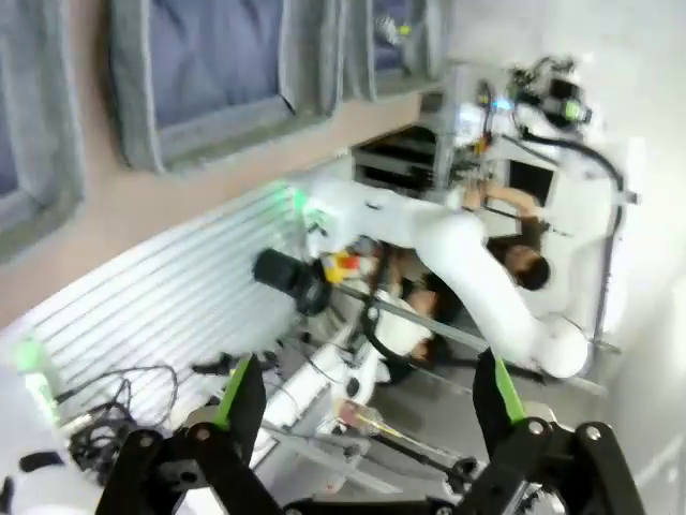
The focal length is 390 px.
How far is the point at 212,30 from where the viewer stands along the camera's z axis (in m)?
0.358

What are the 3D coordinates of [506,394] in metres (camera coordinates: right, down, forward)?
(0.049, 0.040, 0.108)

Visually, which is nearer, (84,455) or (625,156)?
(84,455)

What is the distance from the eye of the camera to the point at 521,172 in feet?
8.740

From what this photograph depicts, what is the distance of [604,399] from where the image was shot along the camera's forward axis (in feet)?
10.228

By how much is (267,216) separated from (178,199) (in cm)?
37.9

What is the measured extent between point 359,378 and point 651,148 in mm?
3040

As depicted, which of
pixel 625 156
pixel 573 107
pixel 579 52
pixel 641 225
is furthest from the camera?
pixel 641 225

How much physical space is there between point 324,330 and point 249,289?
372 millimetres

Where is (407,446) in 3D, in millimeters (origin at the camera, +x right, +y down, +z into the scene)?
(226, 681, 1325)

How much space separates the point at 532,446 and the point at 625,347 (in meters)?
4.378

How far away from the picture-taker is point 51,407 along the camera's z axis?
0.407 m

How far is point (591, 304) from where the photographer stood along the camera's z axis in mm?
648

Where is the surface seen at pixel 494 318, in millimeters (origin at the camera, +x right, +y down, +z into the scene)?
(297, 110, 739)

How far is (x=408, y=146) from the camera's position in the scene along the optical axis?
2.190m

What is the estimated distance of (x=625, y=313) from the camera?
3.181 metres

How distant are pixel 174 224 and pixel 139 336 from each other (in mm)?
279

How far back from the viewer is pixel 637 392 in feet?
8.680

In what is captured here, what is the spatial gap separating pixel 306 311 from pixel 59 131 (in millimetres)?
854

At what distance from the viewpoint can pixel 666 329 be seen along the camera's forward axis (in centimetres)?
249.9

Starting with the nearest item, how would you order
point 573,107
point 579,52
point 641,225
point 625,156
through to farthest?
1. point 573,107
2. point 625,156
3. point 579,52
4. point 641,225

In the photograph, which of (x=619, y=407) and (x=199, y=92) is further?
(x=619, y=407)

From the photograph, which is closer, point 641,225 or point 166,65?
point 166,65
